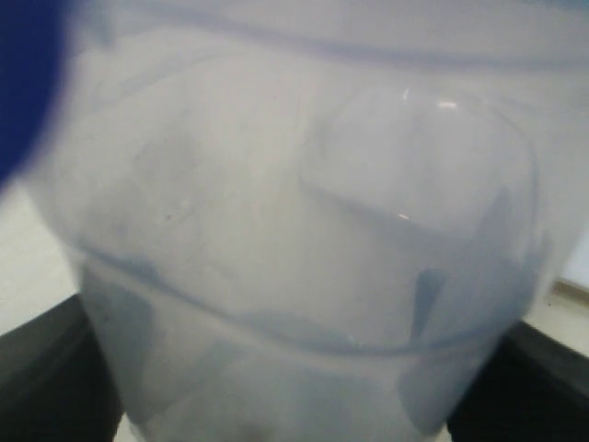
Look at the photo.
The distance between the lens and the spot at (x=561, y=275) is 23 centimeters.
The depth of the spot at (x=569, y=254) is 24 centimeters.
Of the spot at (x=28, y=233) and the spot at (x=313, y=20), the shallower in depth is the spot at (x=28, y=233).
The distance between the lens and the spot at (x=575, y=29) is 34 centimeters.
